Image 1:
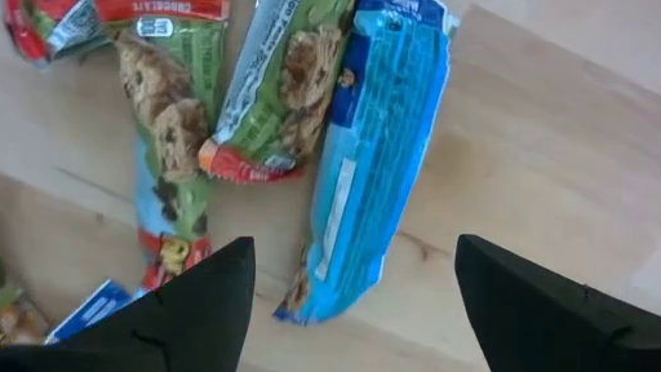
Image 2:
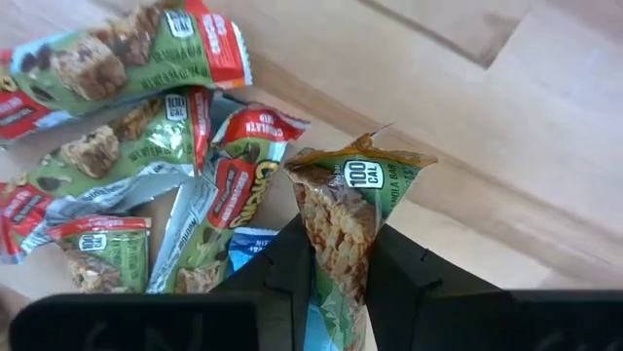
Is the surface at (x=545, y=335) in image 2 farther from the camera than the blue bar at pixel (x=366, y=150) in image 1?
No
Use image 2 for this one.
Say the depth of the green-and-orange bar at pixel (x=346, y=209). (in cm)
8.1 cm
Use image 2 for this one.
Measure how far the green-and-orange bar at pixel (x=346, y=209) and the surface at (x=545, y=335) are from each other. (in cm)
4.9 cm
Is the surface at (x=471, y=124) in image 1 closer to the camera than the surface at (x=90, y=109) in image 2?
No
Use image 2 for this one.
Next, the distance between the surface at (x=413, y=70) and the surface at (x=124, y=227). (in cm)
14.1 cm
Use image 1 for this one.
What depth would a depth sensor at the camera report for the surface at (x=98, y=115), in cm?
16.1 cm
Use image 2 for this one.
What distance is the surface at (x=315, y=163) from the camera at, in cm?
8.3 cm
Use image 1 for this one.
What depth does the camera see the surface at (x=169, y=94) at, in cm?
13.7 cm
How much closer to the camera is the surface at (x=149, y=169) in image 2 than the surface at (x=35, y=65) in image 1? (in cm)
3.6 cm
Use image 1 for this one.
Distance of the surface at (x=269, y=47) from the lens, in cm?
13.5 cm
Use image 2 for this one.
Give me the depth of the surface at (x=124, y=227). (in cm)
14.5 cm
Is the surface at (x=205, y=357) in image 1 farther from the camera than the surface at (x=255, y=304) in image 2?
Yes
